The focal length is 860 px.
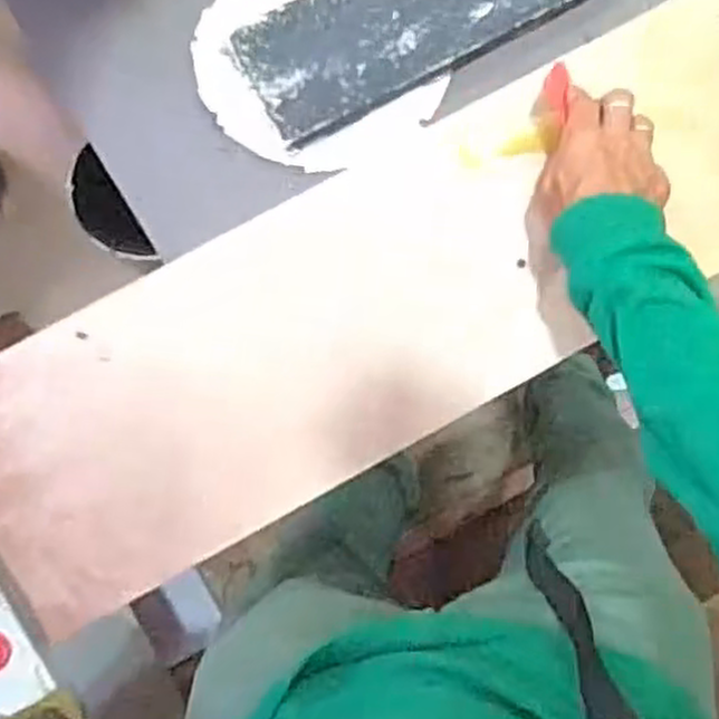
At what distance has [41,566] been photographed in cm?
68.0

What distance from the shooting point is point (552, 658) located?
50.2 centimetres

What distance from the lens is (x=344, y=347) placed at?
66.8 centimetres

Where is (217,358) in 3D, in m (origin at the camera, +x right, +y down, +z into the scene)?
(-0.104, -0.003, 0.667)

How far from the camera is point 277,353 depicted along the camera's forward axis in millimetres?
669

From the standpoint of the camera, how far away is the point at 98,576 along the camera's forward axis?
68.0 cm

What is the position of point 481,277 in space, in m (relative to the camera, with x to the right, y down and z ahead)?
(0.094, -0.063, 0.651)

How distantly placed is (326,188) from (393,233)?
0.201ft

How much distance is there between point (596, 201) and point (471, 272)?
171 mm

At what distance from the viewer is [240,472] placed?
67.9 centimetres

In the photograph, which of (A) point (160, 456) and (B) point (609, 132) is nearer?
(B) point (609, 132)

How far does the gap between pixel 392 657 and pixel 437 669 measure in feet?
0.096

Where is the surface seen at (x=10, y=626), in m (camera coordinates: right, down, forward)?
(-0.315, 0.239, 0.882)

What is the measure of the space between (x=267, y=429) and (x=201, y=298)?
0.361ft

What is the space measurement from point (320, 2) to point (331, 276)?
20.2 centimetres

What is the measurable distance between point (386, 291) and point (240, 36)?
21.6 centimetres

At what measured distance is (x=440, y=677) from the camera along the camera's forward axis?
1.633 feet

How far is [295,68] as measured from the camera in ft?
2.037

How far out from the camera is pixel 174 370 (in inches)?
26.22

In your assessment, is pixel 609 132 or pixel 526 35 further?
pixel 526 35

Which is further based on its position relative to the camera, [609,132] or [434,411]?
[434,411]
